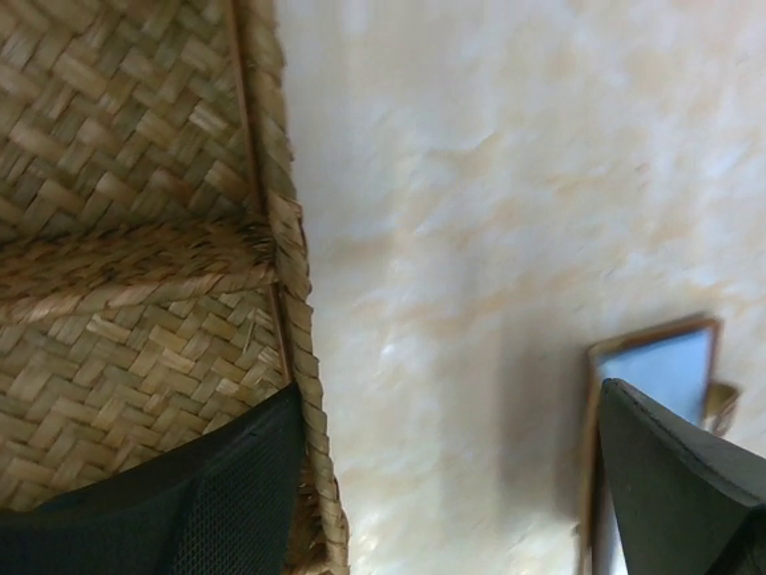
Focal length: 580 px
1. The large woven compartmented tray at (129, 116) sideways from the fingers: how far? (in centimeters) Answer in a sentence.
In the left-right direction, the large woven compartmented tray at (129, 116) is displaced from the claw by 8.7 cm left.
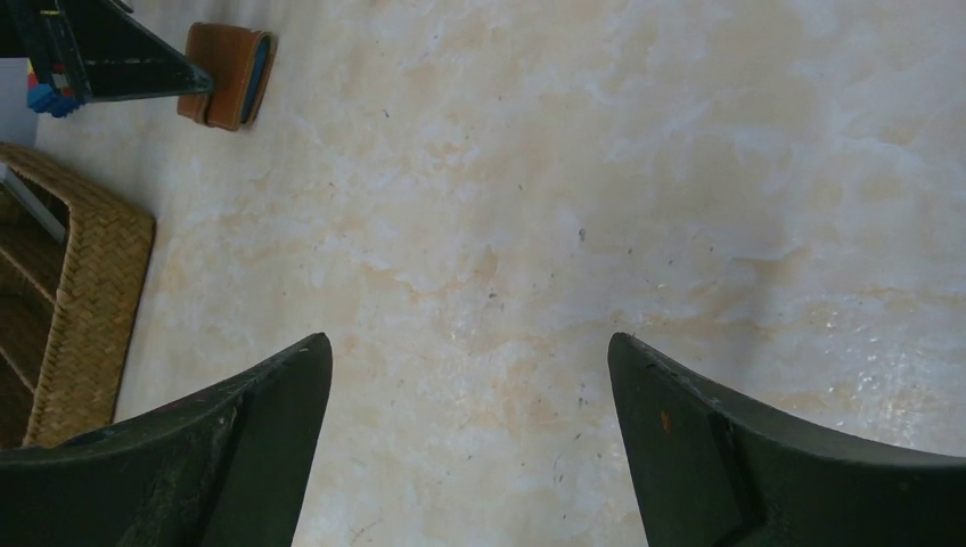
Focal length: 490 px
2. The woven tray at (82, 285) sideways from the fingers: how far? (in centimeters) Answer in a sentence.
In the left-right direction, the woven tray at (82, 285) is displaced from the claw by 33.9 cm left.
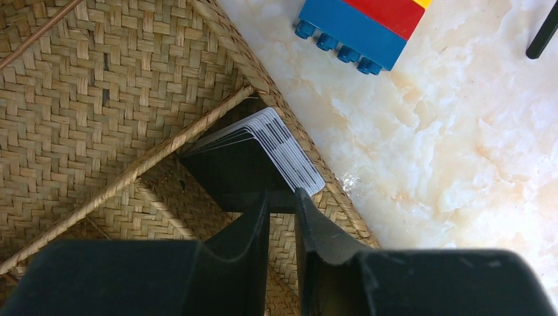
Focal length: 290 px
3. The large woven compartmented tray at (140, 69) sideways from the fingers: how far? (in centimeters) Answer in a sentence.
In the left-right direction, the large woven compartmented tray at (140, 69) is displaced from the claw by 9.4 cm left.
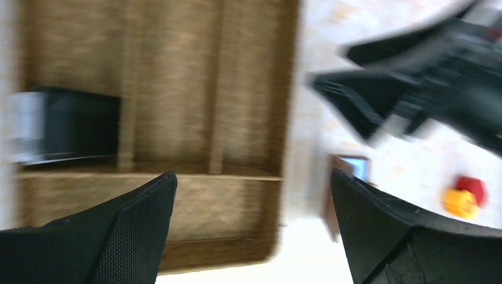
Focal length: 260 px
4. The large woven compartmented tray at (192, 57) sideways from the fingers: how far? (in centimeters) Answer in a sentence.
In the left-right direction, the large woven compartmented tray at (192, 57) is displaced from the claw by 7.4 cm left.
